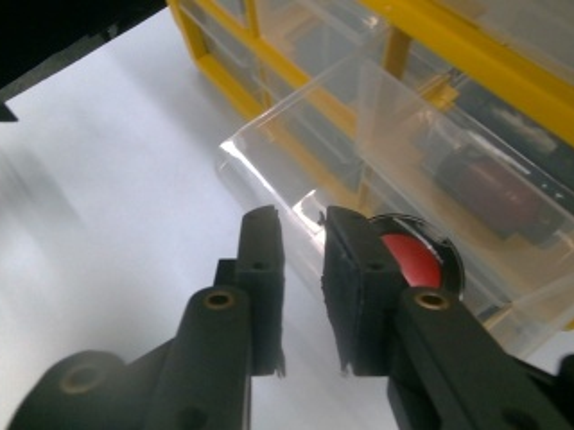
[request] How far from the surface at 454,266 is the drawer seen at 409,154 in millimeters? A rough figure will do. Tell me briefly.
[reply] Approximately 62 mm.
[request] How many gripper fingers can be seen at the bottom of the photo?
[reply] There are two gripper fingers.
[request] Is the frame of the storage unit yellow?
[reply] Yes, it's yellow.
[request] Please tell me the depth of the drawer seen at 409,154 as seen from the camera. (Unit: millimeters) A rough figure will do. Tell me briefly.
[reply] Somewhere near 212 mm.
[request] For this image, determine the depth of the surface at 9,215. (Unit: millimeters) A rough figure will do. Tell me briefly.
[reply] Depth: 375 mm.
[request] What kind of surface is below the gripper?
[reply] A plain, pale, smooth surface.
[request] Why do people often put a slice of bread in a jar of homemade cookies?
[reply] The cookies take up moisture from the bread, which helps them stay soft.
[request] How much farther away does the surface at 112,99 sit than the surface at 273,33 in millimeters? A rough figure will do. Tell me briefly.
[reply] My estimate is 164 mm.
